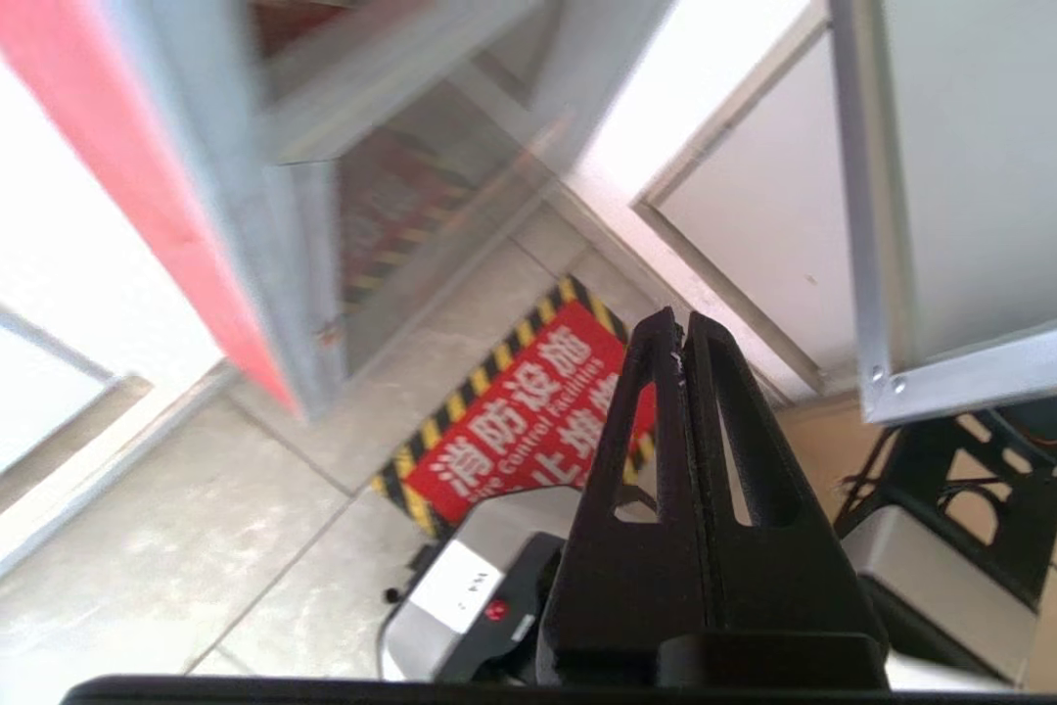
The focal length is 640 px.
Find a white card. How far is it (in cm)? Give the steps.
Location: (454, 588)
Endpoints: (434, 617), (478, 555)
Span in the image = sqrt((478 - 434)^2 + (617 - 555)^2) = 76 px
Real span ≈ 11.7 cm
Distance from the camera = focal length * real span / span in the image = 640 * 11.7 / 76 = 98.5 cm
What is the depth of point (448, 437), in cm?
122.6
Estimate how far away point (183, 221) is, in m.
0.393
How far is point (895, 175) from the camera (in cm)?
38.4
